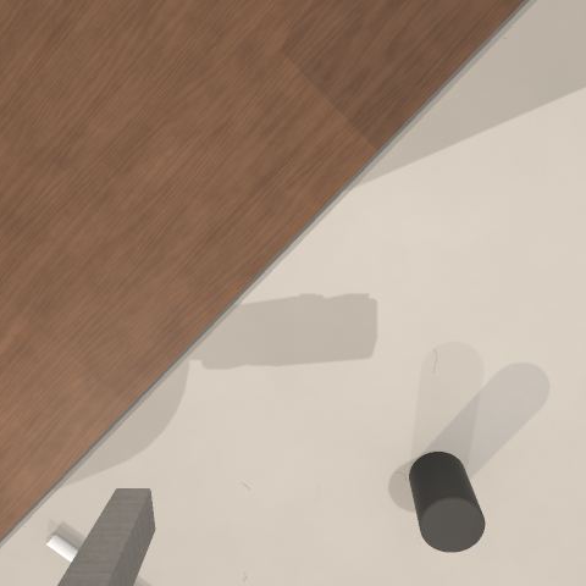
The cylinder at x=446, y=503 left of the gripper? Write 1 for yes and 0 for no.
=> 0
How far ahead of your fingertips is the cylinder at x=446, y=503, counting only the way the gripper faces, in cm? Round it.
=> 10 cm more.
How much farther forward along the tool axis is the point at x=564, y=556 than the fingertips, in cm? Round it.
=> Approx. 13 cm.
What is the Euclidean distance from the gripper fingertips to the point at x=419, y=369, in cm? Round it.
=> Approximately 15 cm.
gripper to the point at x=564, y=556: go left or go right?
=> Right!
